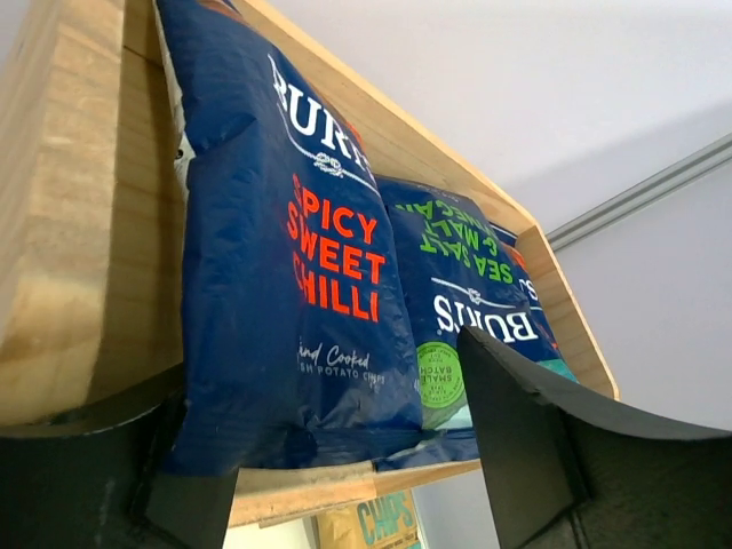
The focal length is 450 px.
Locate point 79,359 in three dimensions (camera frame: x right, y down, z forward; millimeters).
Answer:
(-54, 15, 83)

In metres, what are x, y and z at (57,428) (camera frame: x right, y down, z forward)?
(-0.043, 0.021, 0.062)

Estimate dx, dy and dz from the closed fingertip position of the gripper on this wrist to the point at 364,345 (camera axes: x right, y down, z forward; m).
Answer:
(0.001, 0.004, 0.009)

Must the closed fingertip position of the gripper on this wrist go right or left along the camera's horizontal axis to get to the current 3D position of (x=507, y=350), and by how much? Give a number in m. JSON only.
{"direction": "right", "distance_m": 0.039}

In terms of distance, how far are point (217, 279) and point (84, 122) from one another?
48 millimetres

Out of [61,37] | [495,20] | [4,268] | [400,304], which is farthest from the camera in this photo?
[495,20]

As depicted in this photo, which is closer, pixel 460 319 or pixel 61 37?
pixel 61 37

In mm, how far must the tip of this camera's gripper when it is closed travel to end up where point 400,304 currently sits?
37

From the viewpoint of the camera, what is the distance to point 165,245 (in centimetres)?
15.9

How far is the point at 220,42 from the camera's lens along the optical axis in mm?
137

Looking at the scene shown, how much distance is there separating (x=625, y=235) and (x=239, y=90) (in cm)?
76.5

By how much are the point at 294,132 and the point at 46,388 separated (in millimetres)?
121

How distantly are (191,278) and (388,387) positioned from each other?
3.41 inches

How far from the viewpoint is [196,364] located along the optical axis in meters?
0.090

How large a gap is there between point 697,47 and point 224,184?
581 millimetres

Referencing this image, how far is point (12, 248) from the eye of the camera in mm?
85

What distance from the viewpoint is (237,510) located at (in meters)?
0.356

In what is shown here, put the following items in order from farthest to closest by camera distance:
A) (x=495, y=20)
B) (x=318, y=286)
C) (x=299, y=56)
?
(x=495, y=20) > (x=299, y=56) > (x=318, y=286)

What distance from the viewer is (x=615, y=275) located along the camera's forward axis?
73.4 centimetres

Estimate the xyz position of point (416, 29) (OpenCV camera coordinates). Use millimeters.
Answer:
(42, -214, 380)

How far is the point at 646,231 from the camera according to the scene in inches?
28.16

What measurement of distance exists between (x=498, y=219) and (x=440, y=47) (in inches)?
6.47

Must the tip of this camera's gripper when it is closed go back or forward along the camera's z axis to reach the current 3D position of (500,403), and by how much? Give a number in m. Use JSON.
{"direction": "back", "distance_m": 0.040}

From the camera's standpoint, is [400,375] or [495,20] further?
[495,20]

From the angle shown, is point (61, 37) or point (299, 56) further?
point (299, 56)

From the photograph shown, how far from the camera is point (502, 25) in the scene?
39.6 centimetres

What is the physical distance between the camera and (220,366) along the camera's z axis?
0.305 ft
